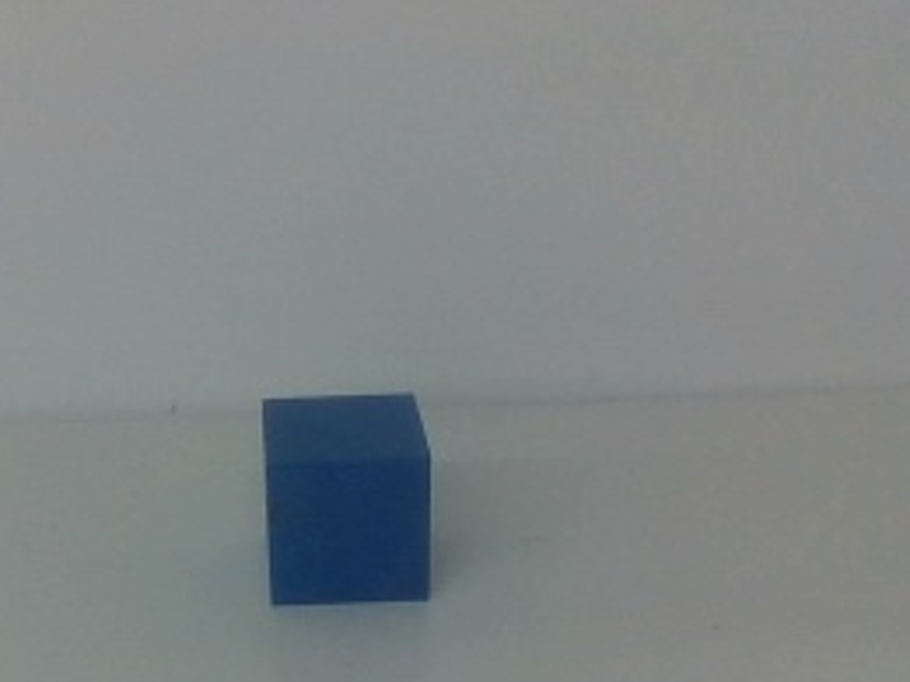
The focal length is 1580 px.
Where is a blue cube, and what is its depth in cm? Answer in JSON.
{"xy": [348, 449], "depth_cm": 48.6}
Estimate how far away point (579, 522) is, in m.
0.550
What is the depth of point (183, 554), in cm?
54.5
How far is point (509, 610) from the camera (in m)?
0.498
